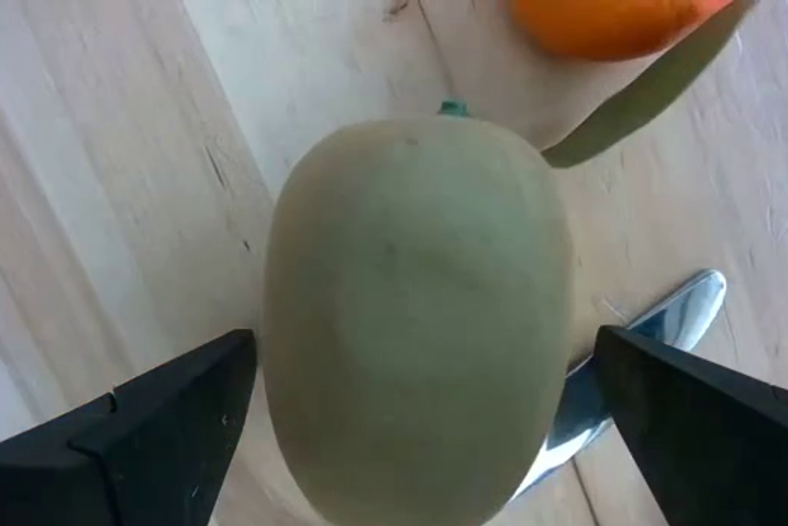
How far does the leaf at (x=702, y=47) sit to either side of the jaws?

Right: 3.7 cm.

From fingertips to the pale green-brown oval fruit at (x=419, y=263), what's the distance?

4.8 cm.

